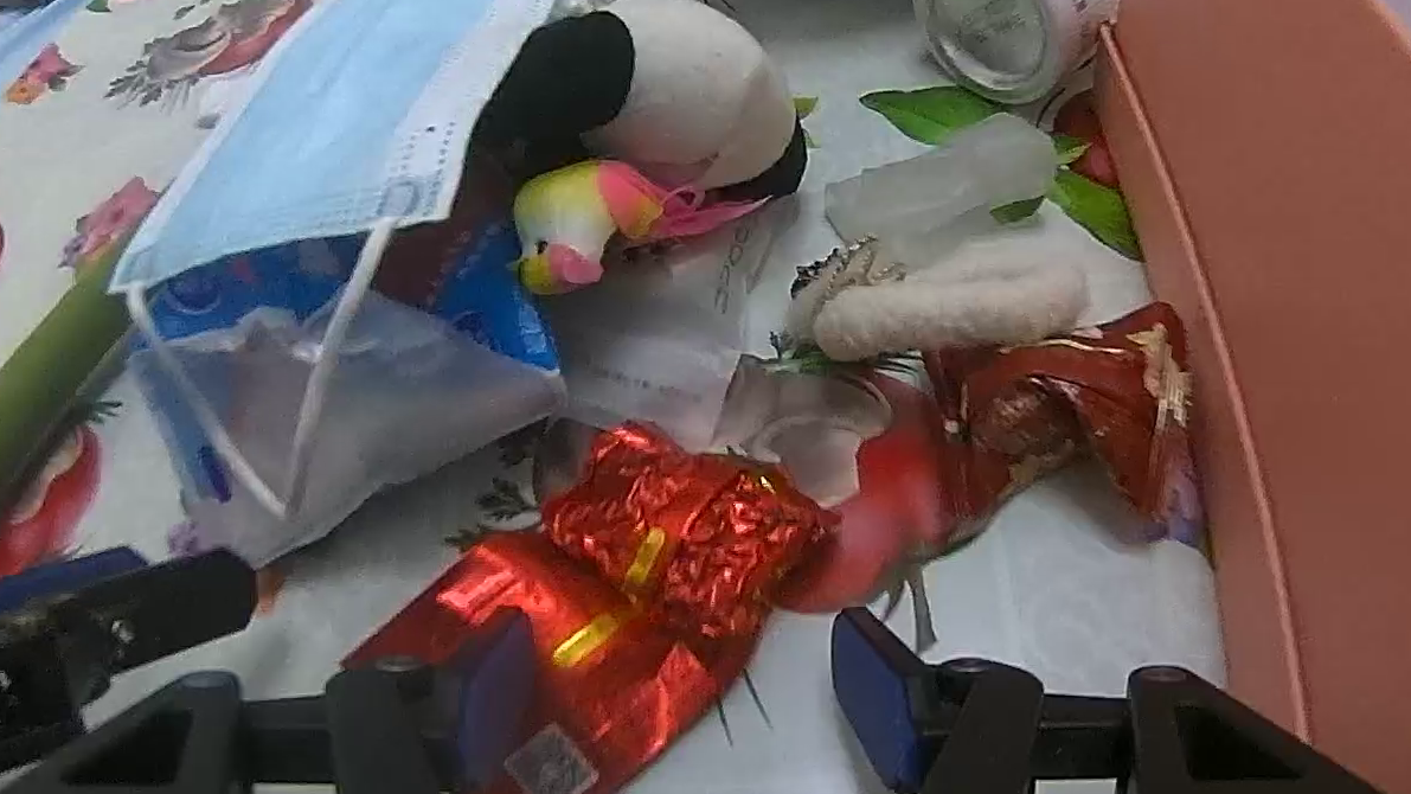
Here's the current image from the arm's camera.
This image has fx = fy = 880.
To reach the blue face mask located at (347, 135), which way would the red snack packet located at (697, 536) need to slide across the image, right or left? left
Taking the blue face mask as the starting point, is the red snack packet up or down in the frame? down
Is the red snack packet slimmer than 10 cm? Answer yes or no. yes
